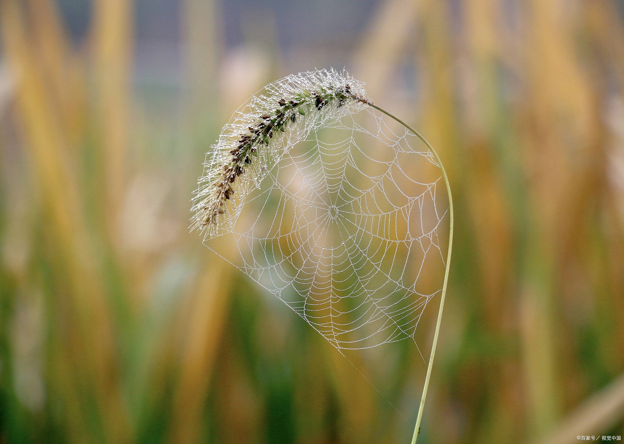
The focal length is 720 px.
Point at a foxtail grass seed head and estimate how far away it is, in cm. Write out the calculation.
Pixel: (267, 139)
Edges: (191, 225), (343, 70)
Size in the image = sqrt((343 - 191)^2 + (225 - 70)^2) = 217 px
Physical size: about 6.9 cm
Depth = focal length * physical size / size in the image = 720 * 6.9 / 217 = 22.9 cm
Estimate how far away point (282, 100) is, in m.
0.23
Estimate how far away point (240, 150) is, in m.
0.22
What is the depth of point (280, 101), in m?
0.23
